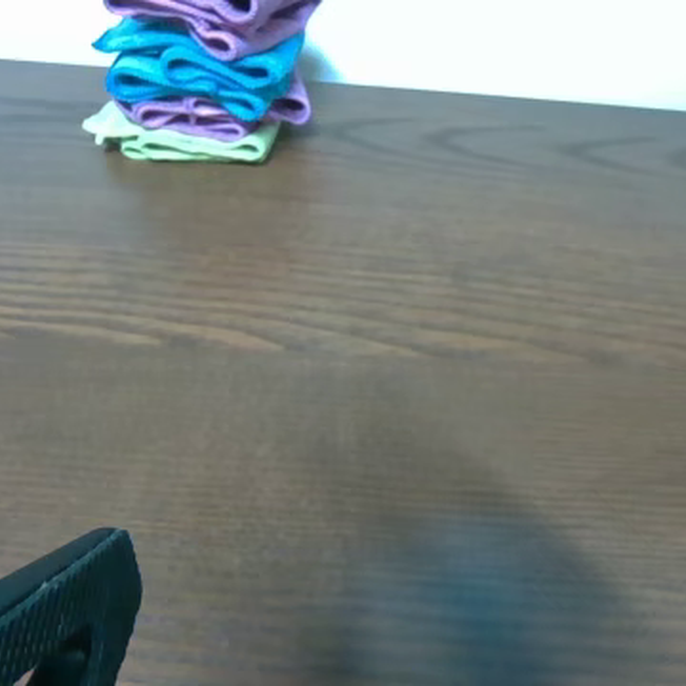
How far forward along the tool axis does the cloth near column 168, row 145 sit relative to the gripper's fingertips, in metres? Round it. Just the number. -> 0.38
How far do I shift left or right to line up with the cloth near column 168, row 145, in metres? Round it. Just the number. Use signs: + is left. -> 0.18
